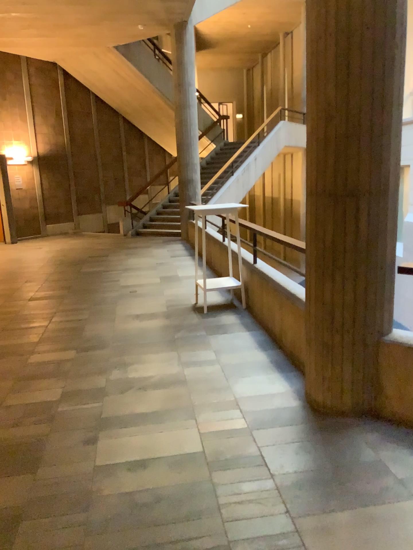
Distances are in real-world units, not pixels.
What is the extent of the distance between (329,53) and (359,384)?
1940mm

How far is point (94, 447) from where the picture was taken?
2.61m

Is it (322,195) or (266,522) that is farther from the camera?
(322,195)

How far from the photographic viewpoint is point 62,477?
7.75 ft

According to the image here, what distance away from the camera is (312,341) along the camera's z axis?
116 inches

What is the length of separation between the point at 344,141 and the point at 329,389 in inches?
59.1

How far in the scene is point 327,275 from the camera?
273cm

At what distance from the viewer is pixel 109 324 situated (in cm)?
476

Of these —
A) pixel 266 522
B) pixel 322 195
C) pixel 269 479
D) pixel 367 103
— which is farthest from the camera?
pixel 322 195

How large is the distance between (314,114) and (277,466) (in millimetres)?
1956

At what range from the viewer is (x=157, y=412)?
9.78 feet

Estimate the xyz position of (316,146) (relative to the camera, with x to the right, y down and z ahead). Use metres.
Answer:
(0.64, -0.72, 2.64)

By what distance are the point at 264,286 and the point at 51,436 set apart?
241 centimetres

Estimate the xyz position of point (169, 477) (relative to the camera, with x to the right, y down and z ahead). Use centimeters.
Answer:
(-18, 106, 232)

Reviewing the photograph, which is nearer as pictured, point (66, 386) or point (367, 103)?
point (367, 103)

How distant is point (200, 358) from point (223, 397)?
28.2 inches

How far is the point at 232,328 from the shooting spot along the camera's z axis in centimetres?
455

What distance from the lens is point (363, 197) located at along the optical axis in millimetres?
2568

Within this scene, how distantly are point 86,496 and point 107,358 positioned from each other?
5.69 feet

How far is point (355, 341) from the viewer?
2754 millimetres

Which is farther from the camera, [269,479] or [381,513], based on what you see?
[269,479]

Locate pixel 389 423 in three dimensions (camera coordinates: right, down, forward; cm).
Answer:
(111, 94, 276)

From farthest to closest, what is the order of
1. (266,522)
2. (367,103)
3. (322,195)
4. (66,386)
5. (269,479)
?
(66,386) > (322,195) > (367,103) > (269,479) > (266,522)
